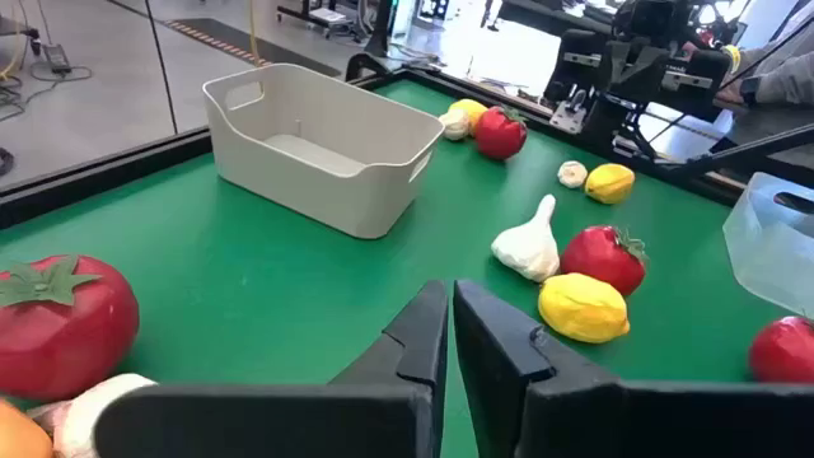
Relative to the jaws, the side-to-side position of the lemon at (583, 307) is 11.8 centimetres right.
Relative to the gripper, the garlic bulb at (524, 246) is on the right.
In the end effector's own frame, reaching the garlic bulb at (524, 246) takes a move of 8.8 centimetres right, 7.8 centimetres down and 23.8 centimetres forward.
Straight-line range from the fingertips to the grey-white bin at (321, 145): 40.4 centimetres.
